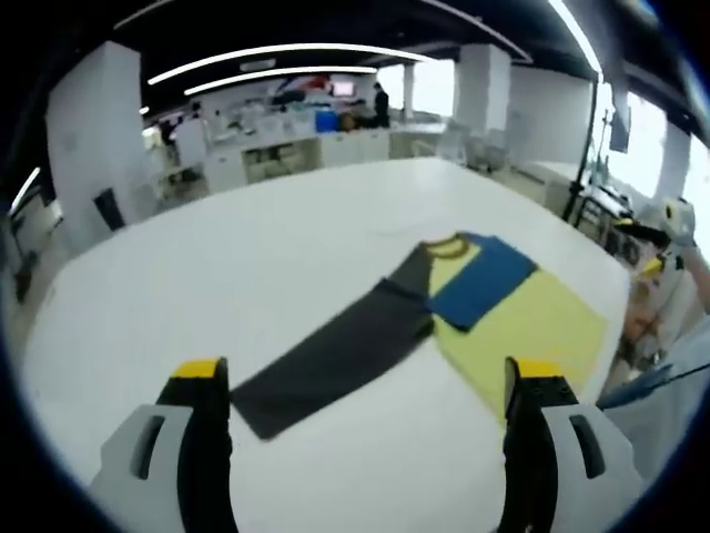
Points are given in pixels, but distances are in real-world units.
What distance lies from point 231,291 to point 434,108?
6786mm

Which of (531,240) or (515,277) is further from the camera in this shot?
(531,240)

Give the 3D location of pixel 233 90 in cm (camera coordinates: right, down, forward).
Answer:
(-391.6, -504.2, 485.5)

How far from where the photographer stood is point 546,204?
2.434 m

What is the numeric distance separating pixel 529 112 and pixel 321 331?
547.0cm

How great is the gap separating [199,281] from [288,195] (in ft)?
1.464

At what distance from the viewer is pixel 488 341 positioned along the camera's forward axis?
0.317m

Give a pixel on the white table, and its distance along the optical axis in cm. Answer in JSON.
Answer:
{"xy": [222, 278], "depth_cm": 42.9}

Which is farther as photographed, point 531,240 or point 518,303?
point 531,240

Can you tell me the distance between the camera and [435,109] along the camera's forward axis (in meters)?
5.275

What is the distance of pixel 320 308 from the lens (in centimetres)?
37.9

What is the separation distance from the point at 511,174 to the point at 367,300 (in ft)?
16.602

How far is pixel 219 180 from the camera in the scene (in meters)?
1.819

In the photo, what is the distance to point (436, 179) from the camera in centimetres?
91.4

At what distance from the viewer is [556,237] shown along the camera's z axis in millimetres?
582

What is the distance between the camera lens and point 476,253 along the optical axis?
498 millimetres

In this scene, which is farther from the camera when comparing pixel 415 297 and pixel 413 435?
pixel 415 297

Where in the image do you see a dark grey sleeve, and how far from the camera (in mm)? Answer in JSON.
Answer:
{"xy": [333, 361], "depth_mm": 298}

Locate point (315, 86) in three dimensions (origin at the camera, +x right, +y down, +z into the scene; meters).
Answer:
(-1.511, -5.343, 5.721)

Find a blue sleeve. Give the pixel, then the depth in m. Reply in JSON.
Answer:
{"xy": [483, 283], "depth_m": 0.419}
